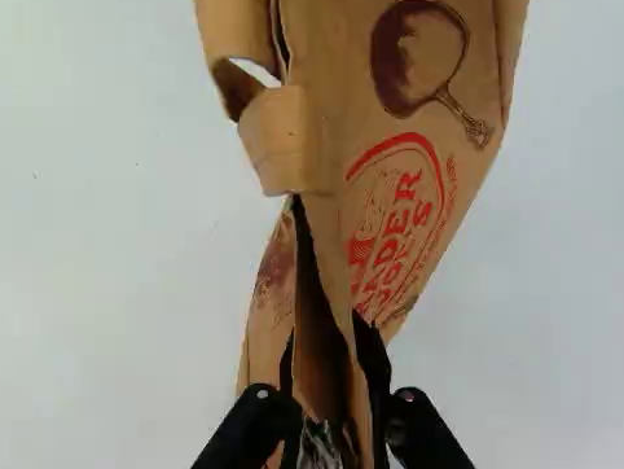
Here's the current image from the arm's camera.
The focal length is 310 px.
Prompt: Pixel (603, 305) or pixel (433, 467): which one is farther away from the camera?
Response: Pixel (603, 305)

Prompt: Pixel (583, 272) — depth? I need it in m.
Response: About 0.548 m

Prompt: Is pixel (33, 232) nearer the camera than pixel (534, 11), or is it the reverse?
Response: Pixel (534, 11)

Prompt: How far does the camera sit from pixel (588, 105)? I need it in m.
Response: About 0.516 m

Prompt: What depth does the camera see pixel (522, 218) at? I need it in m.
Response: About 0.544 m

